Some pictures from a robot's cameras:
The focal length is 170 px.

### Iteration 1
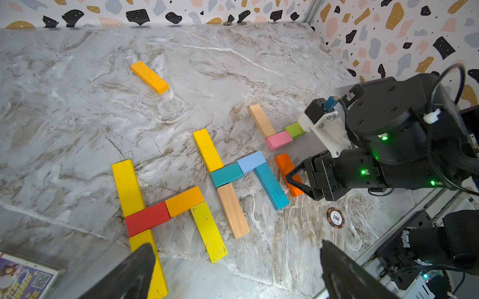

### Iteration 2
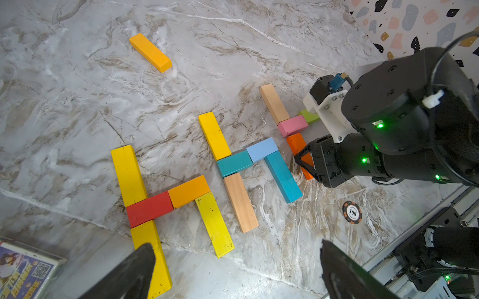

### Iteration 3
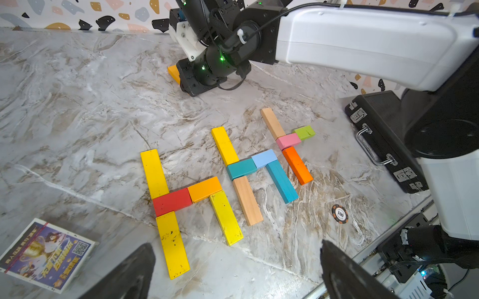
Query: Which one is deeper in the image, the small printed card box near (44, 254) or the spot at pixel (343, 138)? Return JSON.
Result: {"estimate": "spot at pixel (343, 138)"}
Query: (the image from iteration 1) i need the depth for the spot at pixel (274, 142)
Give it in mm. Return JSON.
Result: {"estimate_mm": 387}
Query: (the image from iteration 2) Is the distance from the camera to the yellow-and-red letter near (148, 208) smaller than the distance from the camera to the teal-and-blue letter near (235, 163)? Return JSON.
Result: {"estimate": true}
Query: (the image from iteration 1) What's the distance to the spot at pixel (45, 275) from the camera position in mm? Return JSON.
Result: {"estimate_mm": 212}
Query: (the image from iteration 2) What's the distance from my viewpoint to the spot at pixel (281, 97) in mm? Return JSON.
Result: {"estimate_mm": 392}
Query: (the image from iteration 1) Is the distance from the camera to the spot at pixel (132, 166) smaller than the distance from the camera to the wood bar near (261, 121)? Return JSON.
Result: {"estimate": true}
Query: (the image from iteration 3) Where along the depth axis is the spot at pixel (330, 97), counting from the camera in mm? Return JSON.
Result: {"estimate_mm": 587}
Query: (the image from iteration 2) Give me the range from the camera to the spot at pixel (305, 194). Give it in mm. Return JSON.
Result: {"estimate_mm": 323}
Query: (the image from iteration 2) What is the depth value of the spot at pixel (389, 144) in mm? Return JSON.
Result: {"estimate_mm": 147}
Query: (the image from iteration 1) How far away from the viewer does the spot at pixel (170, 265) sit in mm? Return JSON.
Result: {"estimate_mm": 261}
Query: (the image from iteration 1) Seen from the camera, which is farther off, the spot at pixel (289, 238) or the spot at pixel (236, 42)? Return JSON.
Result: {"estimate": "spot at pixel (236, 42)"}
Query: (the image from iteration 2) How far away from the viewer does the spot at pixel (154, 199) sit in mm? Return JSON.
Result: {"estimate_mm": 255}
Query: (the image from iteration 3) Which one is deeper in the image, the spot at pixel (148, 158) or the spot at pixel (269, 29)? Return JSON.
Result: {"estimate": "spot at pixel (148, 158)"}
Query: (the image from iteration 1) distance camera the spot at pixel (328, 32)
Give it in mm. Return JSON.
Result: {"estimate_mm": 694}
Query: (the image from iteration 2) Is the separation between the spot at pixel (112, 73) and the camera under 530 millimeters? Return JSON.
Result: {"estimate": true}
